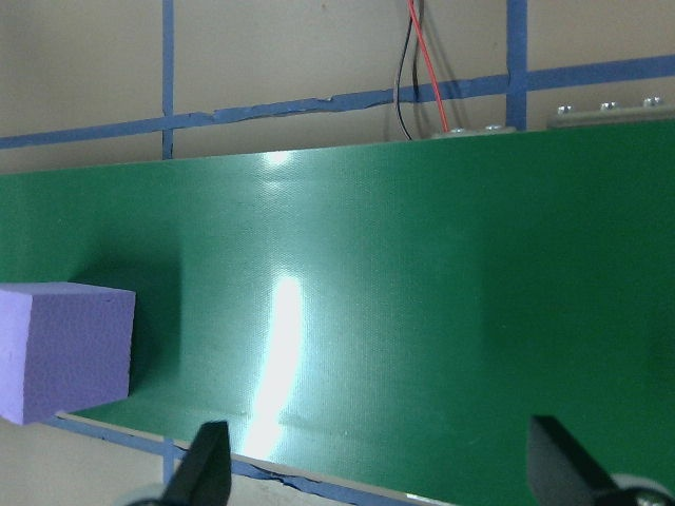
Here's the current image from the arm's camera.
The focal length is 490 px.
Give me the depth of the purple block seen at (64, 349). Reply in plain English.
The z-distance from the camera to the purple block seen at (64, 349) is 245 mm.
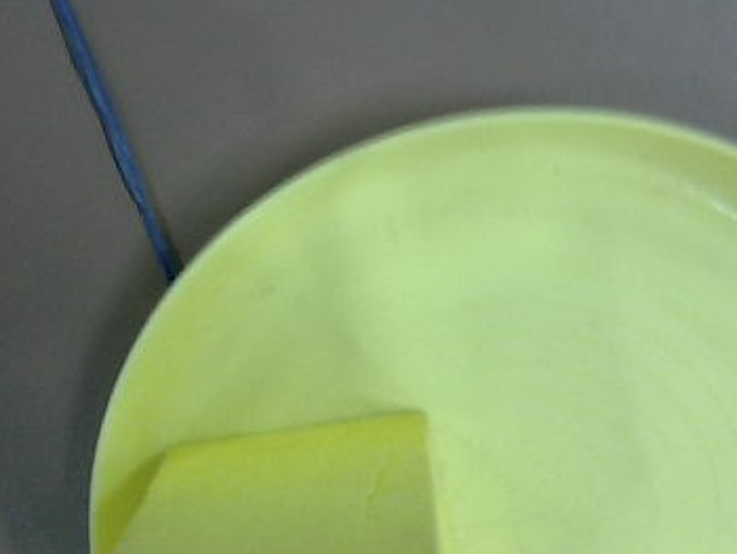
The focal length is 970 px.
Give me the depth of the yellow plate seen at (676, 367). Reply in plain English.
The z-distance from the camera to the yellow plate seen at (676, 367) is 224 mm.
